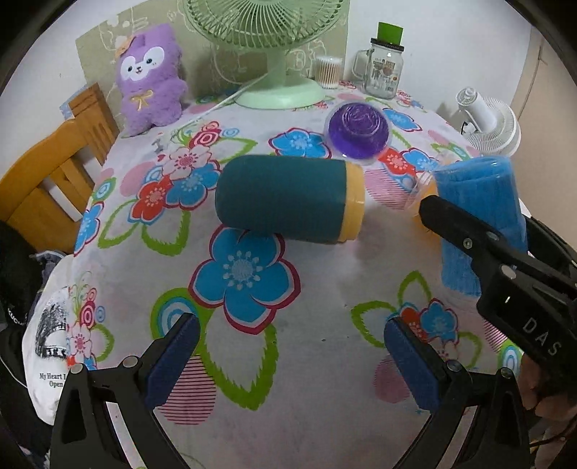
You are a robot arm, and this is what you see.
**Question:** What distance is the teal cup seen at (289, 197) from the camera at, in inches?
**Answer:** approx. 5.8 in

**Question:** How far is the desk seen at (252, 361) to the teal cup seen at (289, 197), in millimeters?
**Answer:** approx. 115 mm

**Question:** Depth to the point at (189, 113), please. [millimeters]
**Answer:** approx. 331 mm

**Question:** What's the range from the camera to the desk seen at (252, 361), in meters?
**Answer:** approx. 0.138 m

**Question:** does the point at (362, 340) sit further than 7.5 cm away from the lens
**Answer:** yes

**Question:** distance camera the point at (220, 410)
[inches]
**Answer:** approx. 4.7 in

